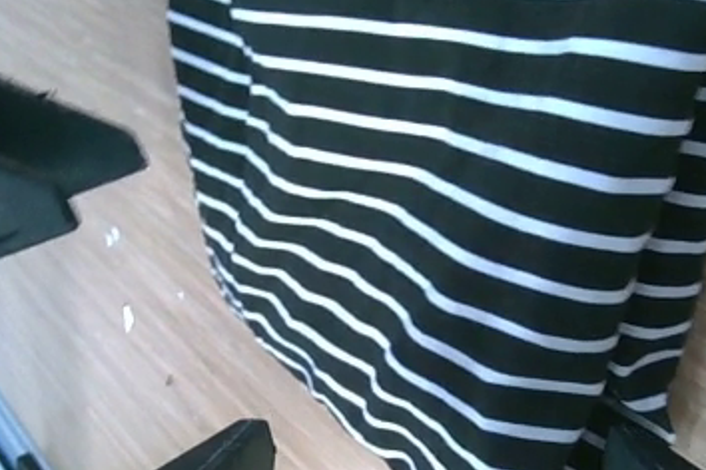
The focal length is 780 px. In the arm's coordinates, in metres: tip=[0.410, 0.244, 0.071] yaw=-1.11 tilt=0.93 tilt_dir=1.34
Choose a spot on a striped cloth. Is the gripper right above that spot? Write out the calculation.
Striped cloth: at (459, 74)
Spot straight below the gripper: (474, 418)
Offset right in the image ≈ -0.012 m
Offset up in the image ≈ 0.065 m
Image right, in the arm's axes = (cos(yaw), sin(yaw)) = (cos(-1.11), sin(-1.11)) = (0.445, -0.896)
Image up, in the arm's axes = (-sin(yaw), cos(yaw)) = (0.896, 0.445)
Move = offset right × image right + offset up × image up = -0.012 × (0.445, -0.896) + 0.065 × (0.896, 0.445) = (0.053, 0.040) m
Target = tip + move = (0.410, 0.244) + (0.053, 0.040) = (0.463, 0.284) m
Length of the move = √(0.053² + 0.040²) = 0.066 m
Lined up (within 0.02 m)? 0.066 ≥ 0.02, so no
